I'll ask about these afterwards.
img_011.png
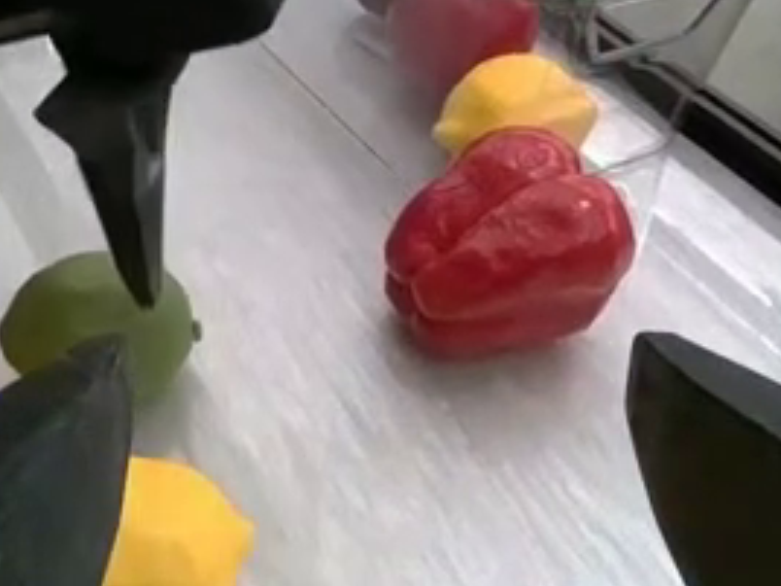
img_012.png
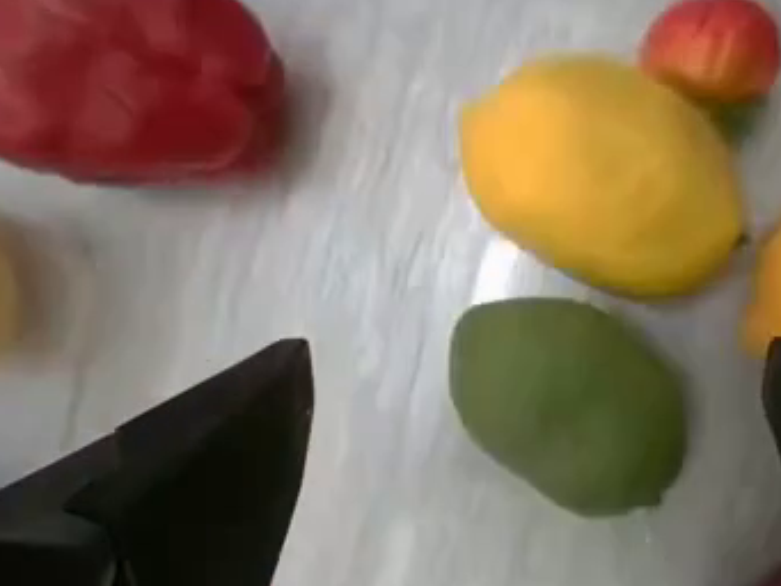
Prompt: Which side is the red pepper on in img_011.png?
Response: right

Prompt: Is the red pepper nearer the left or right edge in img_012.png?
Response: left

